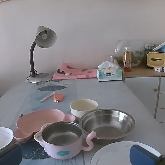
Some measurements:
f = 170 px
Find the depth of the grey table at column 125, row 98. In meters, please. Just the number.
0.847
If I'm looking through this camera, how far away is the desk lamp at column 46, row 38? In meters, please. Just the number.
1.065
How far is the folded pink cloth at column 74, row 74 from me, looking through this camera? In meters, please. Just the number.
1.304
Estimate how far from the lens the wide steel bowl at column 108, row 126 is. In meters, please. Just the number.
0.602
